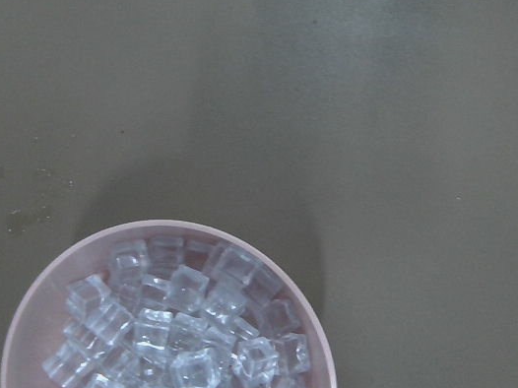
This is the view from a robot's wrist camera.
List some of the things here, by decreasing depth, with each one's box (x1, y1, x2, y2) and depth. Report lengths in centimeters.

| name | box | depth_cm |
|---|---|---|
| clear plastic ice cube | [66, 274, 110, 321] | 30.8 |
| clear plastic ice cube | [84, 300, 134, 346] | 30.7 |
| clear plastic ice cube | [108, 239, 151, 288] | 30.5 |
| clear plastic ice cube | [140, 274, 170, 310] | 30.4 |
| clear plastic ice cube | [133, 308, 173, 356] | 30.2 |
| clear plastic ice cube | [165, 265, 210, 313] | 30.2 |
| clear plastic ice cube | [167, 312, 208, 352] | 30.0 |
| clear plastic ice cube | [272, 333, 310, 375] | 30.0 |
| clear plastic ice cube | [262, 299, 301, 337] | 29.9 |
| clear plastic ice cube | [201, 281, 247, 325] | 29.9 |
| clear plastic ice cube | [211, 245, 261, 286] | 28.9 |

